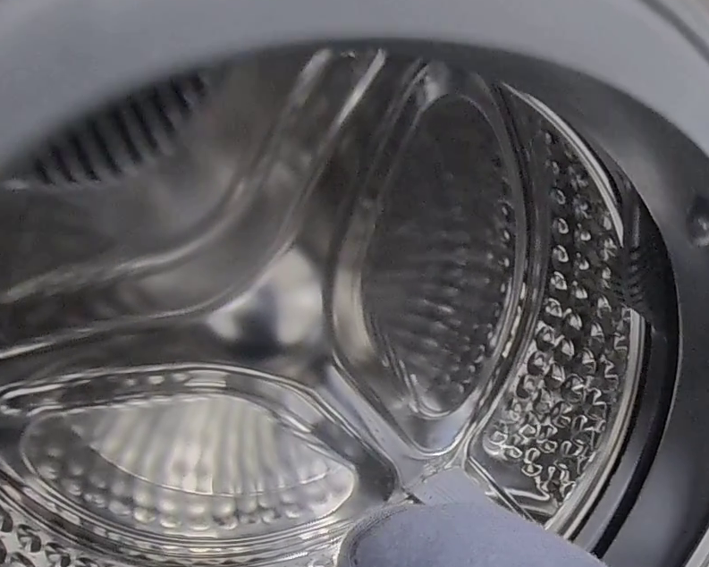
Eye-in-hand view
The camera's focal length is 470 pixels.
[request] What's the depth to the point at (582, 72), in m?
[reply] ~0.067 metres
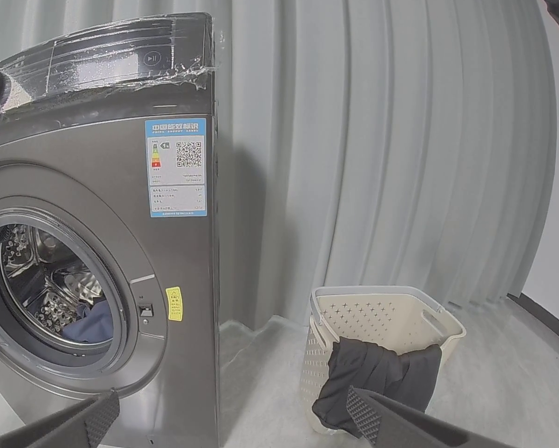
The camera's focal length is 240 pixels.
[request] What's the depth to the point at (242, 405), in m?
[reply] ~0.587 metres
